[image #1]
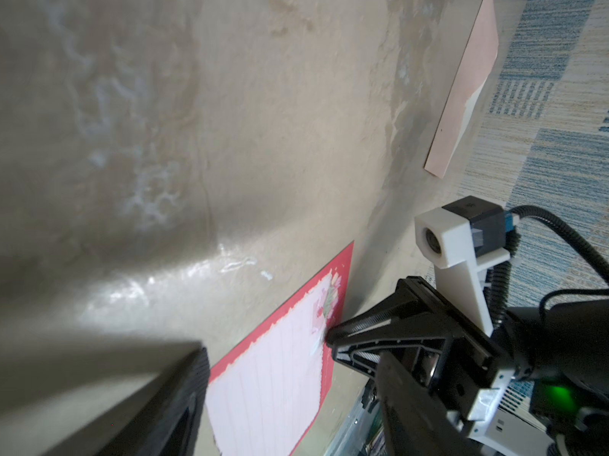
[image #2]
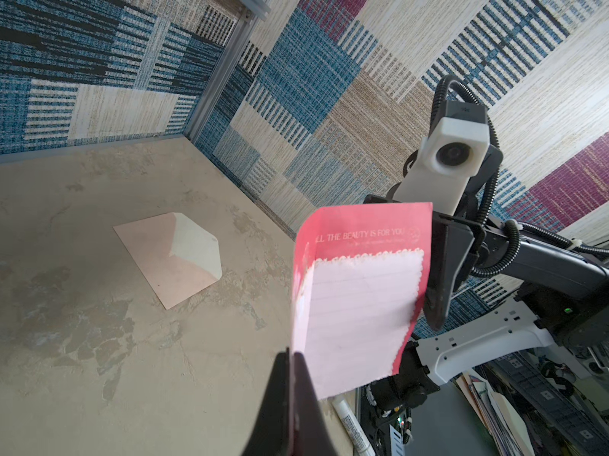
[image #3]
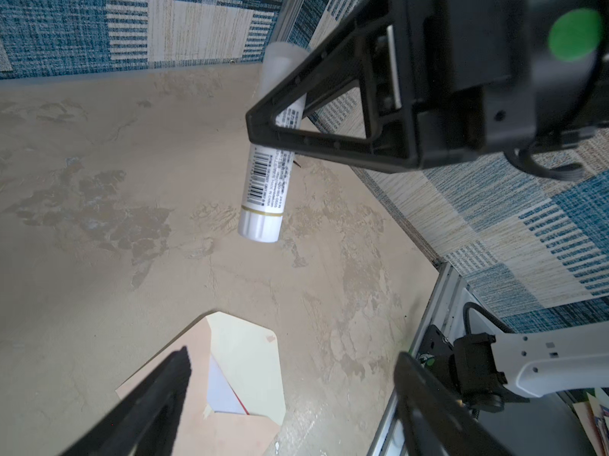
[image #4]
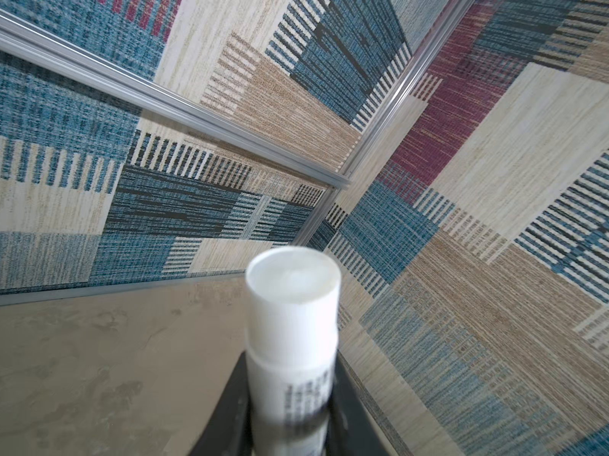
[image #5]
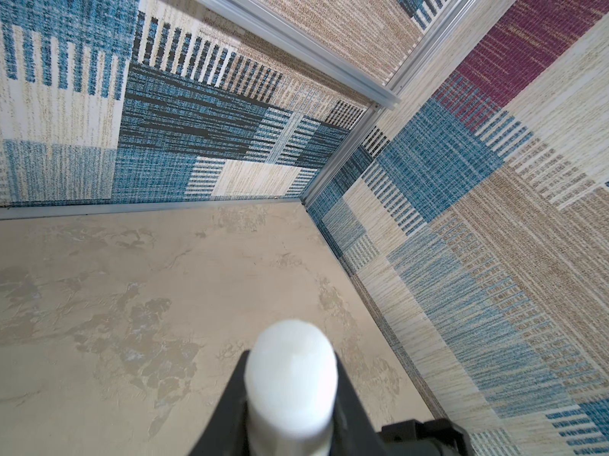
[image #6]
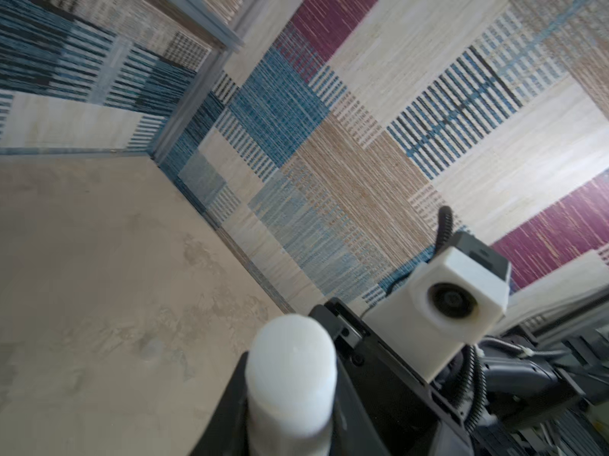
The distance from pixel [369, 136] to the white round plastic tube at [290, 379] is sixty-three centimetres.
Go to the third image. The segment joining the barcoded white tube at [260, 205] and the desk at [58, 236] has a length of thirty-two centimetres.
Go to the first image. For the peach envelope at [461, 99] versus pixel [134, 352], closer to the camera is pixel [134, 352].
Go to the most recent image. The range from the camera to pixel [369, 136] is sixty-two centimetres.
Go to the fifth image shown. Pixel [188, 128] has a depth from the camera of forty-six centimetres.
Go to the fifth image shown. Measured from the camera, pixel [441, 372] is sixty-seven centimetres away.
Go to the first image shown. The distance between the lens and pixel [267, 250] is eleven centimetres.
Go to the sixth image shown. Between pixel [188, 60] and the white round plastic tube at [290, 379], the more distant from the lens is pixel [188, 60].
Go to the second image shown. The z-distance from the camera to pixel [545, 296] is forty-two centimetres.
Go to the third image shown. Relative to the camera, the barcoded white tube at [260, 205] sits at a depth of fourteen centimetres.
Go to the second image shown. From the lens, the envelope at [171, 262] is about forty-four centimetres away.
